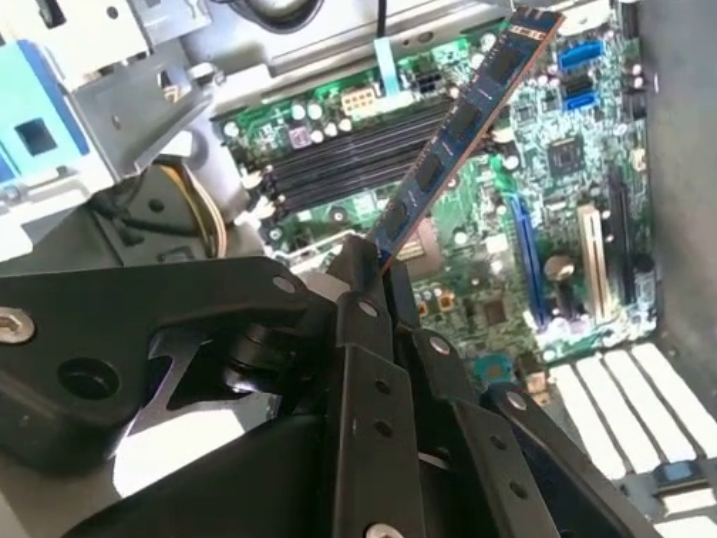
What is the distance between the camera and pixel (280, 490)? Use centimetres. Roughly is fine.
7 centimetres from the camera.

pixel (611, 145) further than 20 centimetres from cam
Yes

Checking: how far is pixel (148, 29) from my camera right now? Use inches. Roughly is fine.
11 inches.

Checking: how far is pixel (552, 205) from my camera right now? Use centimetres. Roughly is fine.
Somewhere near 36 centimetres.

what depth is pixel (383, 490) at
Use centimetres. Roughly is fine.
Somewhere near 7 centimetres.

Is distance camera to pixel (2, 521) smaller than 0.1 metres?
Yes

